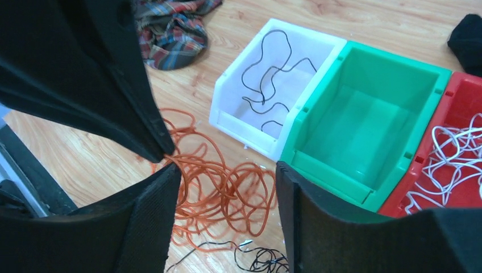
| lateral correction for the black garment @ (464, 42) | right |
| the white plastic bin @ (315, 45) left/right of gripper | right |
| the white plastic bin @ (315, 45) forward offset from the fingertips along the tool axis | 23.4 centimeters |
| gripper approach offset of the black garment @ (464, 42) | 23.3 centimeters |
